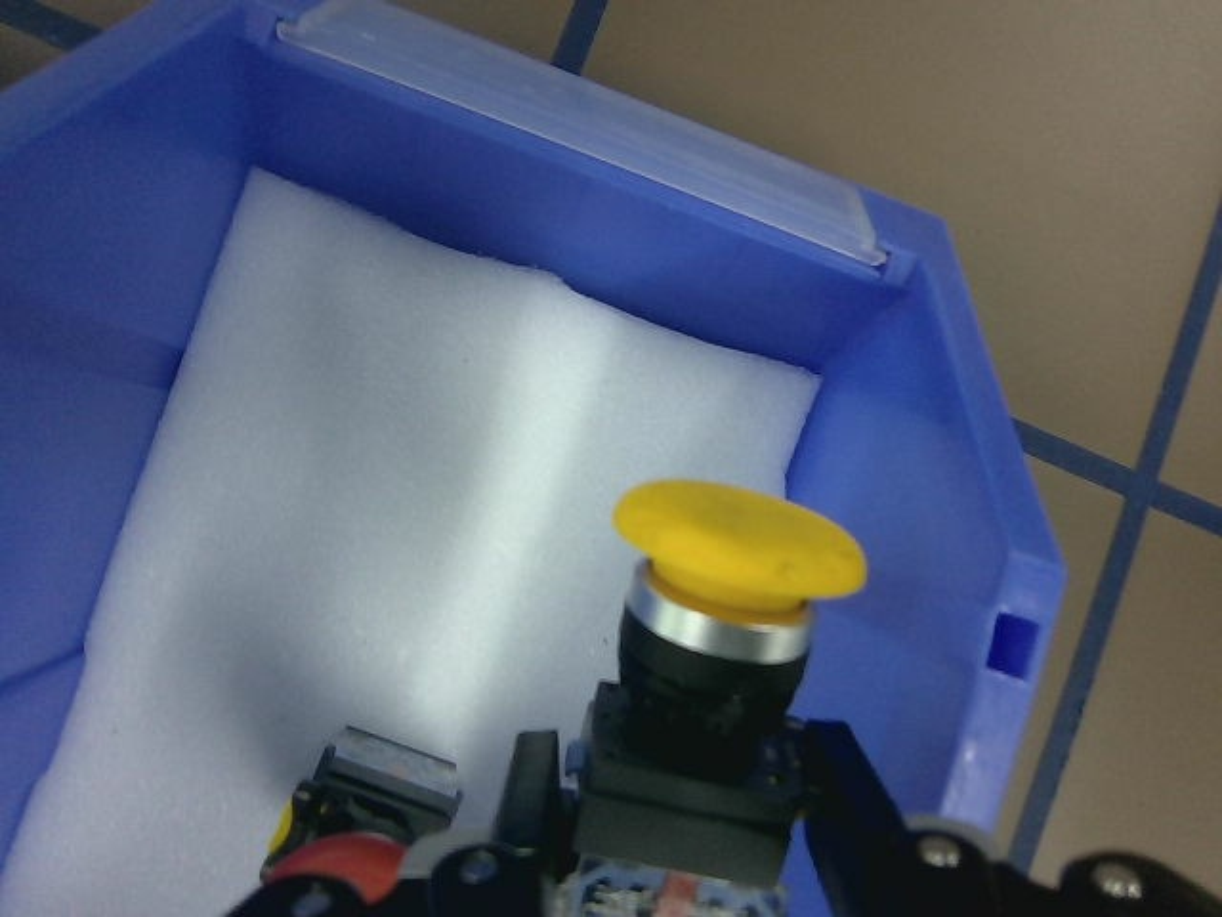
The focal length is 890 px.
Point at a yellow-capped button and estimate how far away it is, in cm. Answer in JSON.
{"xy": [739, 553], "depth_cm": 13.2}
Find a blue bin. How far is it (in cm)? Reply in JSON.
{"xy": [493, 153], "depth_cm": 21.7}
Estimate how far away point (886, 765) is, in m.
0.18
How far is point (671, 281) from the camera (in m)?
0.24
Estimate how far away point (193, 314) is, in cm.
23.5
